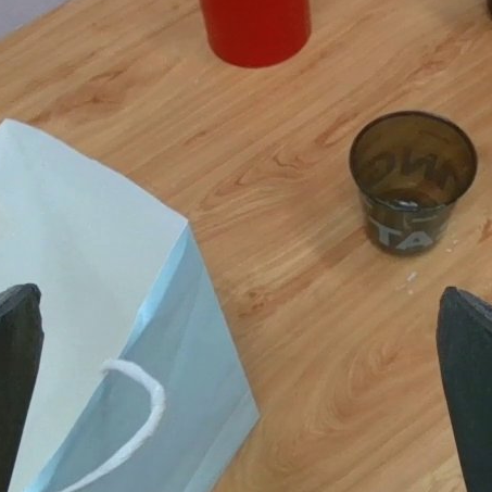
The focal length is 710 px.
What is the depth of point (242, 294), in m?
0.564
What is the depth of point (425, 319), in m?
0.533
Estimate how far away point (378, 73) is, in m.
0.670
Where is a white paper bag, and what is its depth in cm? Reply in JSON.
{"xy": [30, 215], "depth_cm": 36.4}
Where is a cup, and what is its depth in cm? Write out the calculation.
Position in the image: (412, 158)
Endpoints: (368, 235), (440, 116)
Apparent size = sqrt((440 - 368)^2 + (235 - 116)^2) = 139 px
Real size ≈ 10.3 cm
Distance = focal length * real size / apparent size = 710 * 10.3 / 139 = 52.6 cm
